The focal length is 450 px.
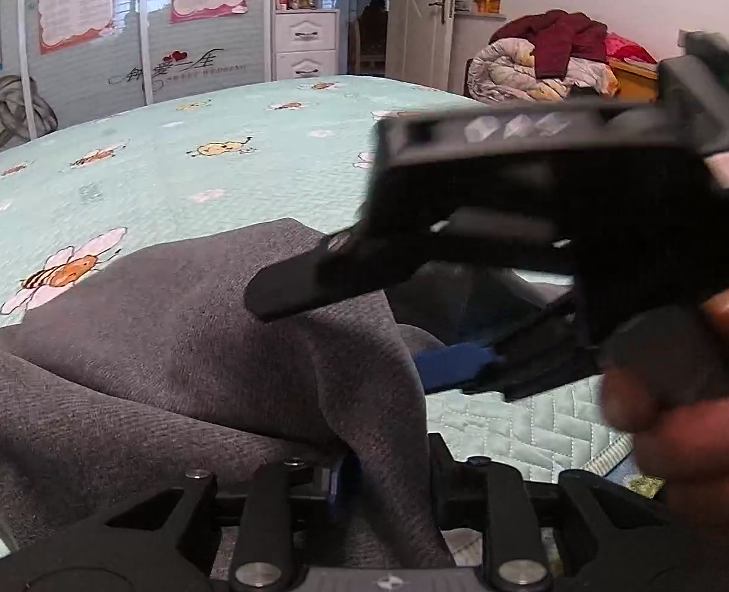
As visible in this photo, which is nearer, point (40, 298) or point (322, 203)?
point (40, 298)

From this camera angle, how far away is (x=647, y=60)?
142.1cm

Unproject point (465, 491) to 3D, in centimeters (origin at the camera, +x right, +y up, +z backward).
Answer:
(2.2, -4.2, -8.9)

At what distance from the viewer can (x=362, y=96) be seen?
1.181 meters

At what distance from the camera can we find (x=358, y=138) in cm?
80.2

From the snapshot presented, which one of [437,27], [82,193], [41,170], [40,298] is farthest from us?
[437,27]

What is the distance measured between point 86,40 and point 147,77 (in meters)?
0.413

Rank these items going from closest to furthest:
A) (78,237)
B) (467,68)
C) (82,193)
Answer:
1. (78,237)
2. (82,193)
3. (467,68)

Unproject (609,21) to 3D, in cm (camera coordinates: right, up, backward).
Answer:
(114.8, 137.3, -163.7)

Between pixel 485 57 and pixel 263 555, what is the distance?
1.961 metres

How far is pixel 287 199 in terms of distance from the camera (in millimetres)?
554

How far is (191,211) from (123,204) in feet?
0.434

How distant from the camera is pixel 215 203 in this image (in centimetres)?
54.8

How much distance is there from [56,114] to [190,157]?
1.758m

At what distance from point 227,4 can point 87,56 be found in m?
0.750

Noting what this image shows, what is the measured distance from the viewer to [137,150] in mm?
806

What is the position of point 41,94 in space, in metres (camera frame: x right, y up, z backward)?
(-1.623, 1.045, -1.643)

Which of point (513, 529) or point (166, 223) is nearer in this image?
point (513, 529)

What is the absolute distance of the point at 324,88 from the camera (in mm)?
1337

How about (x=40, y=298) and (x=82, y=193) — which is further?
(x=82, y=193)

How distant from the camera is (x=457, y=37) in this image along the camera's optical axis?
2.493m

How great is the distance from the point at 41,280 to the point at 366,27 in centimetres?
483.3

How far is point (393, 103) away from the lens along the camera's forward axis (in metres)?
1.119
